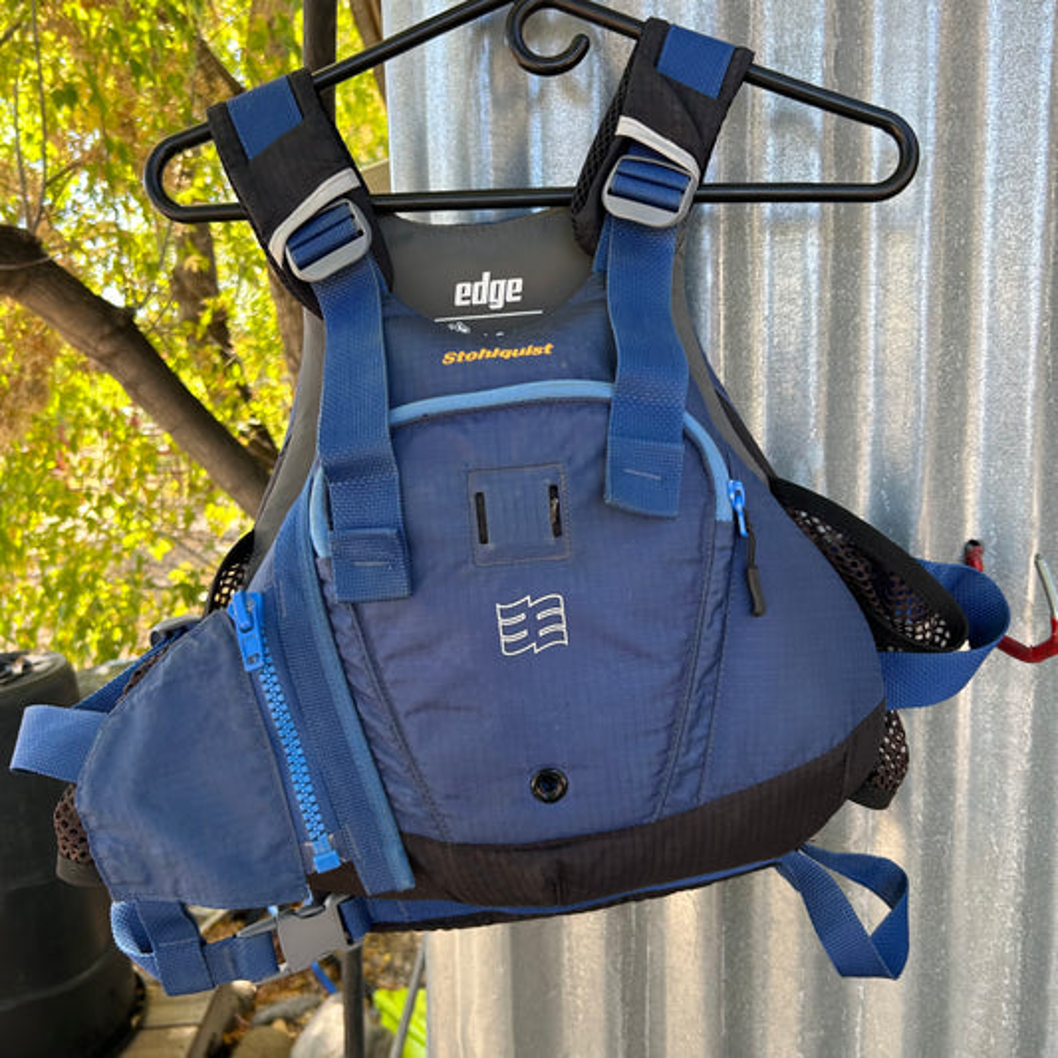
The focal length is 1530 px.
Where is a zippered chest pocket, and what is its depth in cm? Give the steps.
Location: (191, 785)
Opposite edges: (177, 642), (205, 906)
Apparent span = √((205 - 177)² + (906 - 642)²) = 265 px
True span ≈ 14.1 cm
Depth = focal length × true span / apparent span = 1530 × 14.1 / 265 = 81.4 cm
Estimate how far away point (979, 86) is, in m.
0.972
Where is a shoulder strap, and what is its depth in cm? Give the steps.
Location: (346, 298)
Opposite edges: (278, 80), (394, 596)
Apparent span = √((394 - 278)² + (596 - 80)²) = 529 px
True span ≈ 29.7 cm
Depth = focal length × true span / apparent span = 1530 × 29.7 / 529 = 85.9 cm
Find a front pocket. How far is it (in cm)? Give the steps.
Location: (536, 626)
Opposite edges: (529, 840), (548, 388)
Apparent span = √((548 - 529)² + (840 - 388)²) = 452 px
True span ≈ 24.1 cm
Depth = focal length × true span / apparent span = 1530 × 24.1 / 452 = 81.6 cm
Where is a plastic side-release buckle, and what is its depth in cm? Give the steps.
Location: (304, 933)
Opposite edges: (241, 935), (344, 924)
Apparent span = √((344 - 241)² + (935 - 924)²) = 104 px
True span ≈ 5.8 cm
Depth = focal length × true span / apparent span = 1530 × 5.8 / 104 = 85.3 cm
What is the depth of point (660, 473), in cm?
82.0
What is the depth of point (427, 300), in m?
0.915
